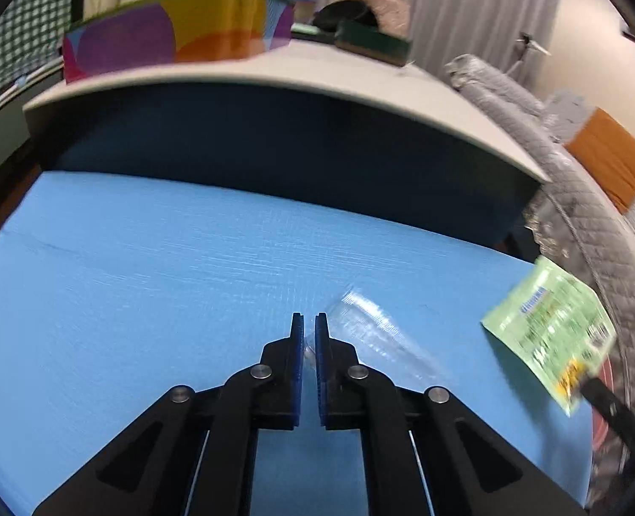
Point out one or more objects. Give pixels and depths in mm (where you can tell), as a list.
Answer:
- clear plastic wrapper [374,331]
- green snack bag [552,323]
- colourful box [170,34]
- blue table [141,284]: 139 mm
- white desk [310,77]: 153 mm

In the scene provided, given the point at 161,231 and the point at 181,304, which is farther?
the point at 161,231

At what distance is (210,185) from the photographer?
0.679 ft

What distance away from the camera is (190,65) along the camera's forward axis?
0.484ft

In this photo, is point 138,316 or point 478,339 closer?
point 138,316

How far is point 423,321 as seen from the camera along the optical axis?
16.6 centimetres

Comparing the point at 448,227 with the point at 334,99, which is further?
the point at 448,227

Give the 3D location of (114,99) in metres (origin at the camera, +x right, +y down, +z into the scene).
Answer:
(-0.168, -0.133, 0.137)

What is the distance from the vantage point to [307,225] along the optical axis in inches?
7.75

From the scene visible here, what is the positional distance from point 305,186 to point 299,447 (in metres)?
0.181

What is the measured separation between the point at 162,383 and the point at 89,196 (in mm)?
192

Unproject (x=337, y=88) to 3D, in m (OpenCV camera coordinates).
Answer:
(0.013, -0.109, 0.144)

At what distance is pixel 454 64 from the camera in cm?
108.2

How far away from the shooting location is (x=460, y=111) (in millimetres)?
210

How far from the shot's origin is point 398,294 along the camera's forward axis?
0.575 ft

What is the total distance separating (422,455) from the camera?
54mm

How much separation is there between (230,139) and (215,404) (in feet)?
0.572

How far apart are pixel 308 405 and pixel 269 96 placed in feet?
0.616
